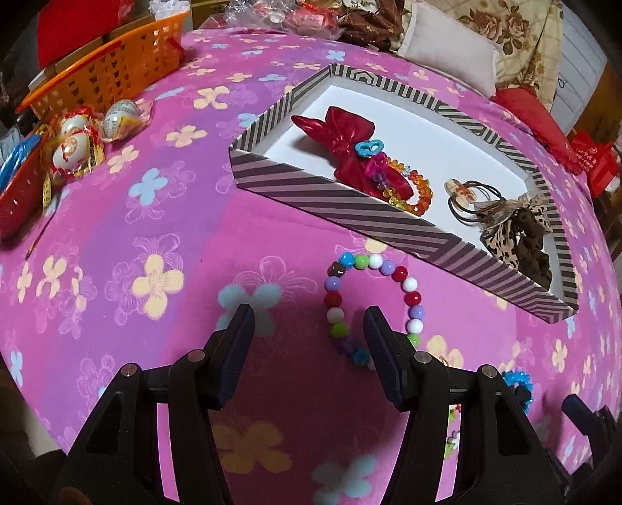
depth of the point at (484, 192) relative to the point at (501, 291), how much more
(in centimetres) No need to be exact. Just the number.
6

